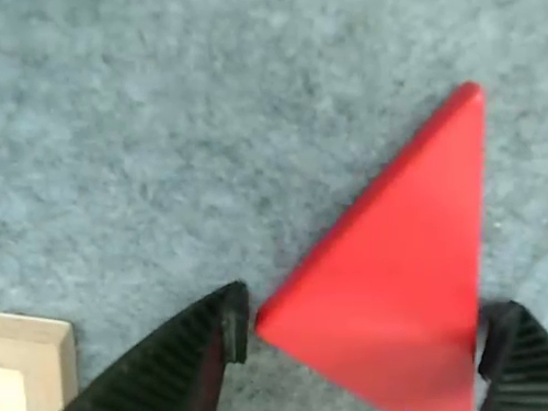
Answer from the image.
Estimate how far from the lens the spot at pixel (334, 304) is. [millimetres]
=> 106 mm
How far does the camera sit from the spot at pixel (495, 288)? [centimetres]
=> 11.3 cm
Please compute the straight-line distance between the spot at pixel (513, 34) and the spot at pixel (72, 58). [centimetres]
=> 8.2 cm
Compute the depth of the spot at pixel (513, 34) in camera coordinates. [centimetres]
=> 9.0 cm
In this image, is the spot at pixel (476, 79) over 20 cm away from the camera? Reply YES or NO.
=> NO
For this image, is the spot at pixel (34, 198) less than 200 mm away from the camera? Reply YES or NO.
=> YES
